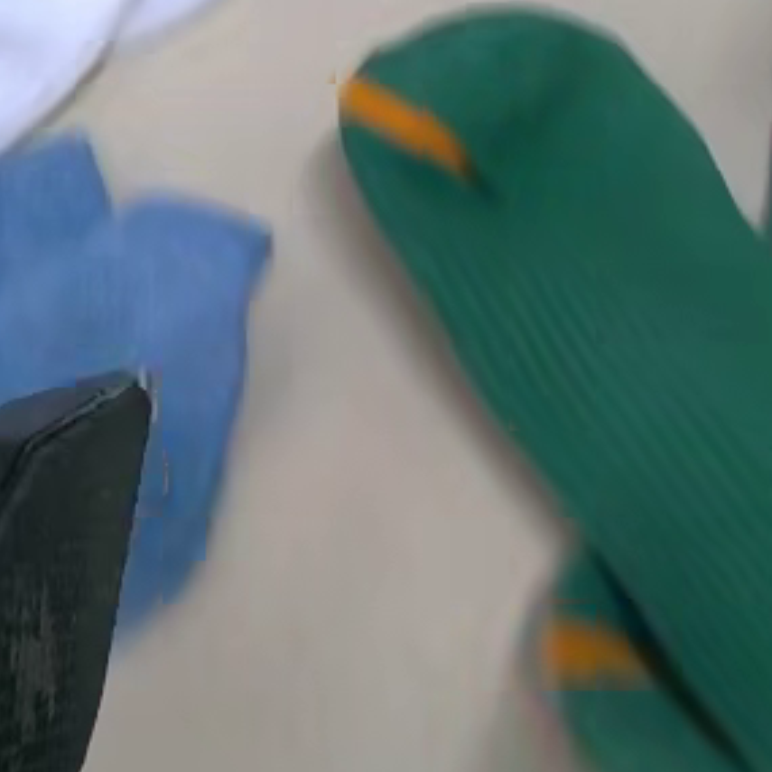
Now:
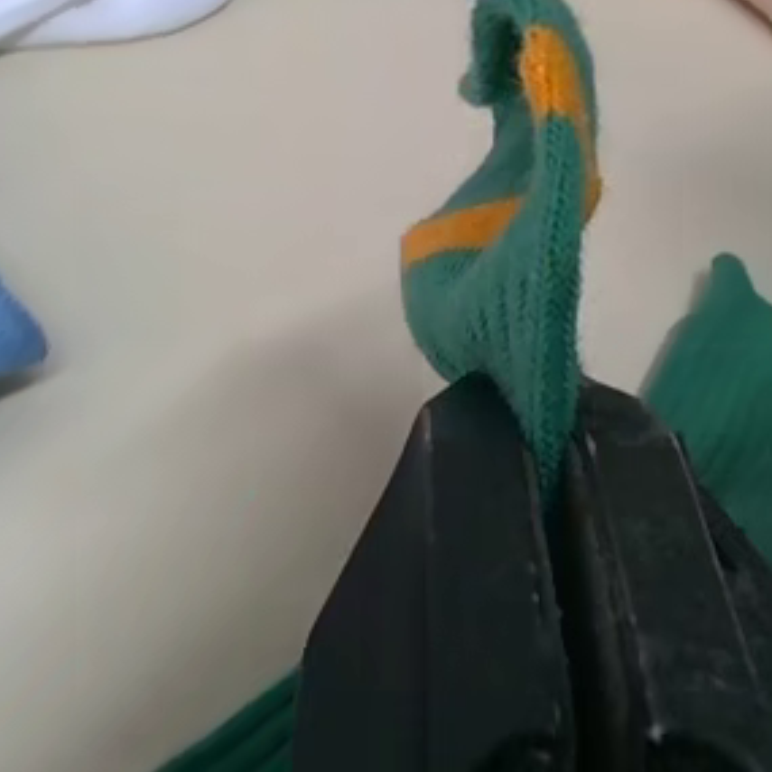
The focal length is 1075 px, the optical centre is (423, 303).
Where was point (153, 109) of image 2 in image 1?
[250, 74]
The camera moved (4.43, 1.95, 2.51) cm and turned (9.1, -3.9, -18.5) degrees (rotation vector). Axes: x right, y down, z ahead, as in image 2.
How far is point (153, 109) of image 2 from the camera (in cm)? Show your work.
In image 1: (250, 74)
Lens distortion: small
With the camera's turn undone = (250, 74) rotated by (-9.1, 3.9, 18.5) degrees = (378, 216)
Disparity in x = 378 - 153 = 225 px
Pixels from centre = 378 - 423 = -45 px
Depth = (focal length * move right - pixels from centre * move ahead) / disparity = (1075 * 4.43 - (-45) * 2.51) / 225 = (4762.25 - (-112.95)) / 225 = 4875.2 / 225 = 21.7 cm
